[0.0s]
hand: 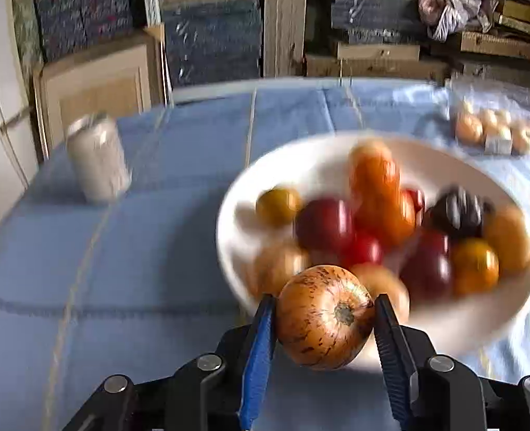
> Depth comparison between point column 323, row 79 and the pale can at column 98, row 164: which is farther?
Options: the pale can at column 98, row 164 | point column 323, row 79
point column 323, row 79
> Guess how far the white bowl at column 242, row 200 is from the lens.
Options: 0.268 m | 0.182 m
0.268 m
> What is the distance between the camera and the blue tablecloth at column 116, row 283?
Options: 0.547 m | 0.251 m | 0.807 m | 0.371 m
0.251 m
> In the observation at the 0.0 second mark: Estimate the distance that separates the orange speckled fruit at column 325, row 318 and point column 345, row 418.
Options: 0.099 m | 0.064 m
0.099 m
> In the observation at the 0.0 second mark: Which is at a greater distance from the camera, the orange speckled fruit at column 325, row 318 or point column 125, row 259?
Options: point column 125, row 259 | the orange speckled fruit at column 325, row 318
point column 125, row 259
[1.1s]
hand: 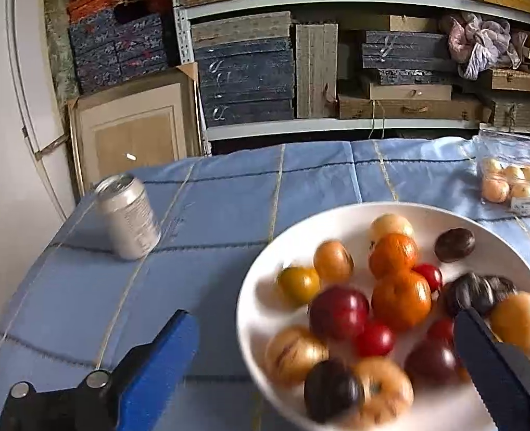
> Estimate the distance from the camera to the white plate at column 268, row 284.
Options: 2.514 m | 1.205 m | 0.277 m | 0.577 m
0.277 m
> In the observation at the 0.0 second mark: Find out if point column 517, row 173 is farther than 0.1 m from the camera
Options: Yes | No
Yes
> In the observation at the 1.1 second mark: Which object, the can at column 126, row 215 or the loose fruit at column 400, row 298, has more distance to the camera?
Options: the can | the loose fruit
the can
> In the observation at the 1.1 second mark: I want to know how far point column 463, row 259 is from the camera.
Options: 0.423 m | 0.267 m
0.267 m
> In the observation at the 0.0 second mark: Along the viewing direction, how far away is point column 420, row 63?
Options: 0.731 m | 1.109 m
1.109 m
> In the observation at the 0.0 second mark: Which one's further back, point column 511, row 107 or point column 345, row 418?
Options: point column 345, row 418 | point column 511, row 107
point column 511, row 107
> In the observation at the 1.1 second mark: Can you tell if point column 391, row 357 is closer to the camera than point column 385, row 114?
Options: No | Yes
Yes
